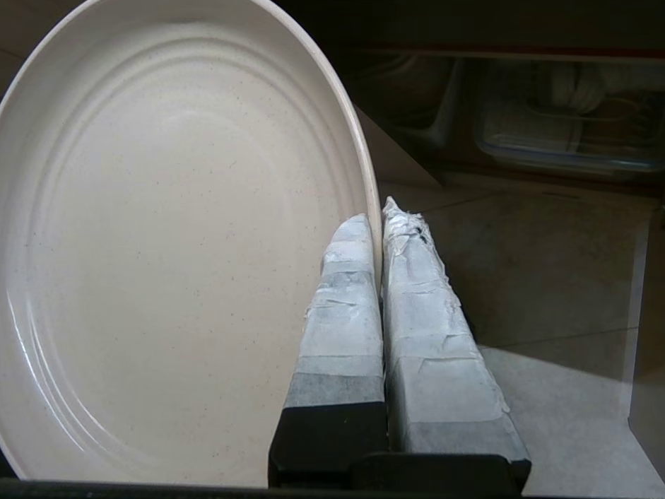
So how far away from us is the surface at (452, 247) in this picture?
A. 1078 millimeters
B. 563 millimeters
A. 1078 millimeters
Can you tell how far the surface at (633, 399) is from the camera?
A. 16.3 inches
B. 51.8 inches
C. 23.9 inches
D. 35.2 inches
D. 35.2 inches
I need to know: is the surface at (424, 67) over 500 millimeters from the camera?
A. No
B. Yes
B. Yes
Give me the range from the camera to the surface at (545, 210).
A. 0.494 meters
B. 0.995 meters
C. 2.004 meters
B. 0.995 meters
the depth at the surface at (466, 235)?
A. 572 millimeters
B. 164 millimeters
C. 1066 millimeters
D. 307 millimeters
C. 1066 millimeters
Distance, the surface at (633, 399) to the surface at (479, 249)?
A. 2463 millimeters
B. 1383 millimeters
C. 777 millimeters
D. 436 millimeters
D. 436 millimeters
